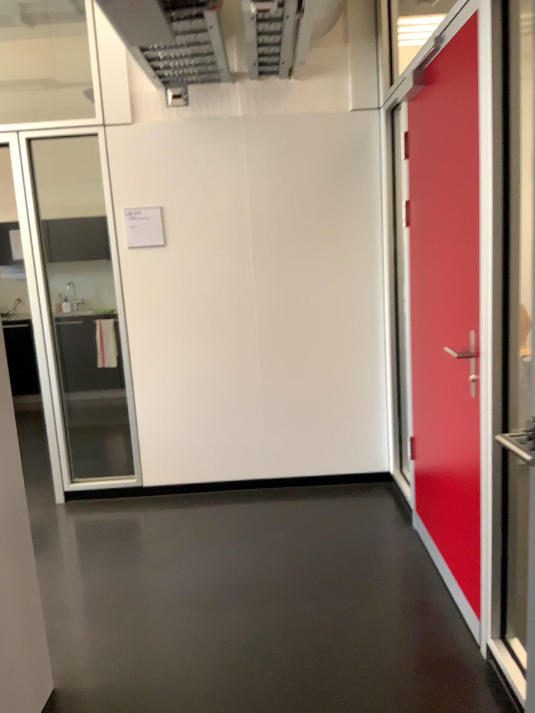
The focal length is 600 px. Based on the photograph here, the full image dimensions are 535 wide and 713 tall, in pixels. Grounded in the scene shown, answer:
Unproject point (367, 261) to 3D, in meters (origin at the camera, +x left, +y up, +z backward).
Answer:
(-0.57, 0.53, -3.41)

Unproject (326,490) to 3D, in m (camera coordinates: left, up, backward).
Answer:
(-0.34, -0.80, -3.54)

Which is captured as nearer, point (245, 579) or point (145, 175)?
point (245, 579)

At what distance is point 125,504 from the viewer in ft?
11.6

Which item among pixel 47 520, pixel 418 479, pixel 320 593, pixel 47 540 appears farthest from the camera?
pixel 47 520

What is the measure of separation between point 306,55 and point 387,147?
65 centimetres

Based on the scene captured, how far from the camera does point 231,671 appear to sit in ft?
6.76

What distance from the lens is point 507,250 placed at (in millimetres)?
1784

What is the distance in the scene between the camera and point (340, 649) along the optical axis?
213 centimetres

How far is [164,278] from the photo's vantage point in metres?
3.40

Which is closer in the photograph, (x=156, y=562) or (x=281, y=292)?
(x=156, y=562)

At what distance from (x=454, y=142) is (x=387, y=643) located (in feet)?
5.82

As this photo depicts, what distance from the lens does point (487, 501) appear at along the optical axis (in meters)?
1.94

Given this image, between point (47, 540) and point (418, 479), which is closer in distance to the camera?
point (418, 479)

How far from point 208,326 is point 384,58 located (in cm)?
172

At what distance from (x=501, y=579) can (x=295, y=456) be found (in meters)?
1.76

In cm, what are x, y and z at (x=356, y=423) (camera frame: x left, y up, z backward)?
(-52, -41, -356)

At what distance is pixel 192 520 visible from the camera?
3236 millimetres

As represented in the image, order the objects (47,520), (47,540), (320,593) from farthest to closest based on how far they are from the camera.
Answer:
1. (47,520)
2. (47,540)
3. (320,593)

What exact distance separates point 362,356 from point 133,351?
1329 millimetres

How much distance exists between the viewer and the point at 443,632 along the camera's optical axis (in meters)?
2.19

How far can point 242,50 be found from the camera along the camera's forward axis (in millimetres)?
3180

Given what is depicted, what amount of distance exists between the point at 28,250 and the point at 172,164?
0.95m
